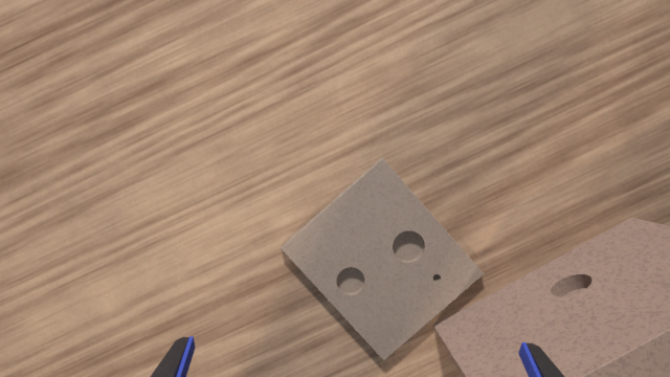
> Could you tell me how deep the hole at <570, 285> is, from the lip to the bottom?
0.011 m
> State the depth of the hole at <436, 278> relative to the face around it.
0.005 m
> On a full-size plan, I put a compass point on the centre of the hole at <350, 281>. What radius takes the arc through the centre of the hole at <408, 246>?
0.052 m
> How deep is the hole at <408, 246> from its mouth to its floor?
0.007 m
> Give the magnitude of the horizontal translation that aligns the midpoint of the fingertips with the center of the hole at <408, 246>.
0.064 m
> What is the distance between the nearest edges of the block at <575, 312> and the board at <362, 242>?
0.008 m
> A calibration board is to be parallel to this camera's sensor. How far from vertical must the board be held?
85°
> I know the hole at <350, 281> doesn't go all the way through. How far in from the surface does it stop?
0.006 m
